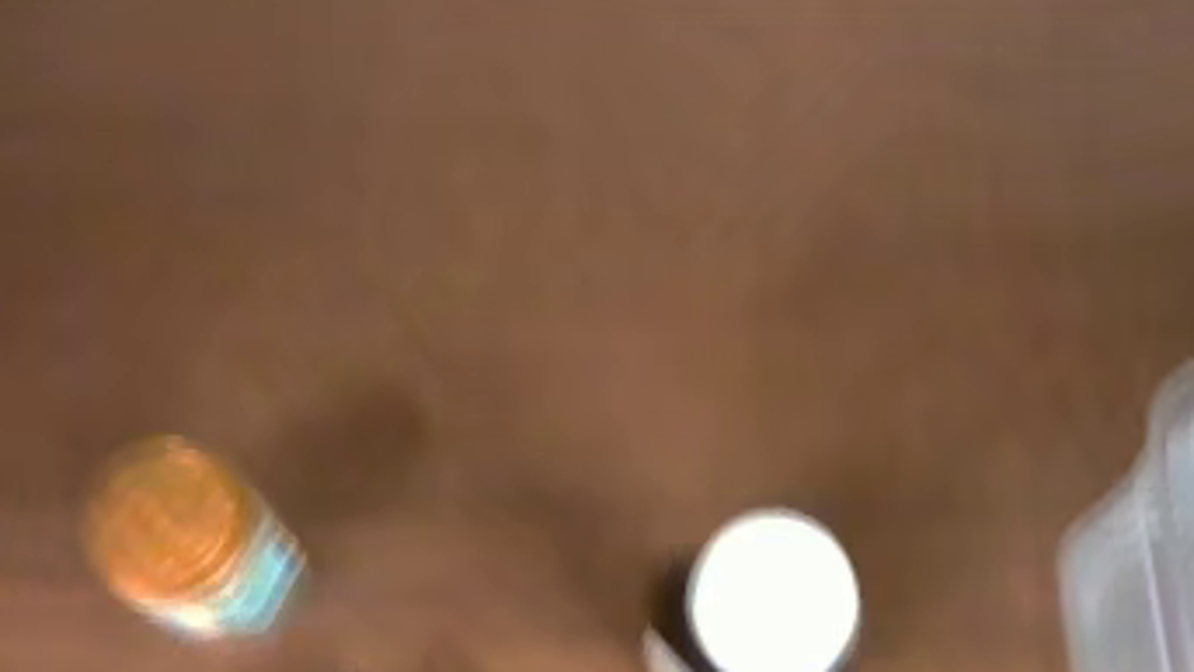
Suppose the gold-lidded jar and a cup placed at the exact middle of the image trade positions. Which way does the gold-lidded jar travel, right or left? -> Right.
To slide the white cap at pixel x=771, y=583 away from the gold-lidded jar, which way should I push it, left or right, from the camera's view? -> Right.
